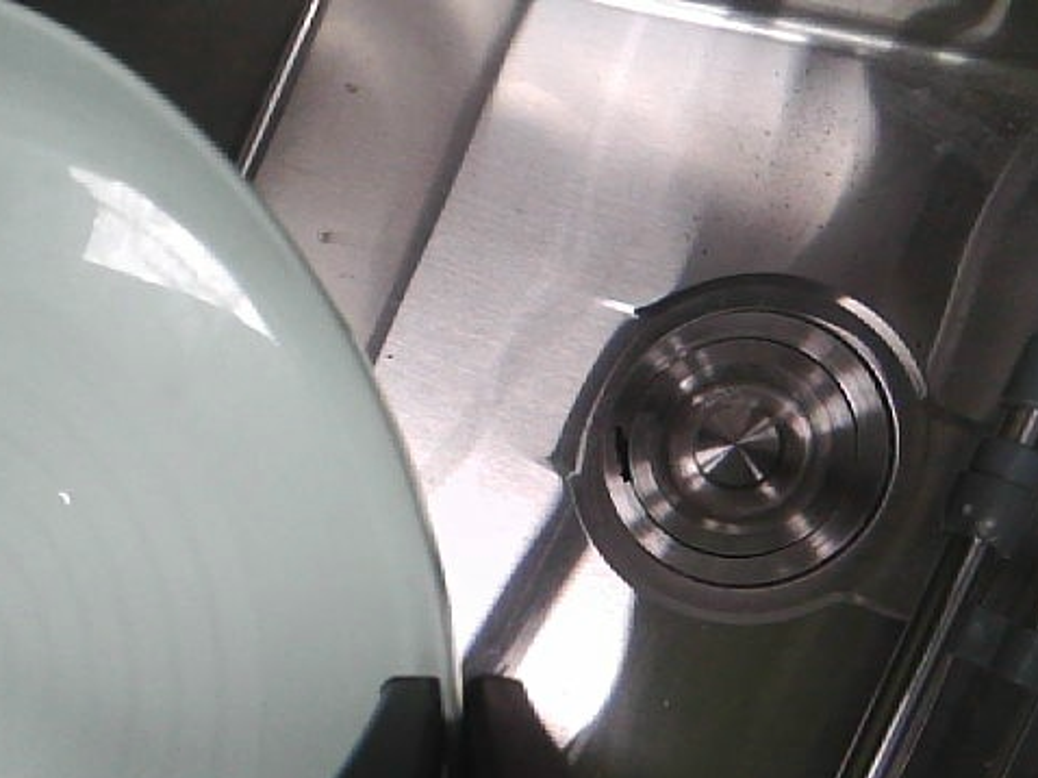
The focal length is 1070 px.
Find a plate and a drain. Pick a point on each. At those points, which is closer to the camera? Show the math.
Plate: pixel (98, 555), depth ≈ 15.7 cm
Drain: pixel (741, 440), depth ≈ 40.6 cm
Compare the depths: 15.7 < 40.6
Answer: plate
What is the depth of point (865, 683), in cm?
37.0
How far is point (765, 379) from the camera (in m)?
0.40
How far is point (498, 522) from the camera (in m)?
0.44
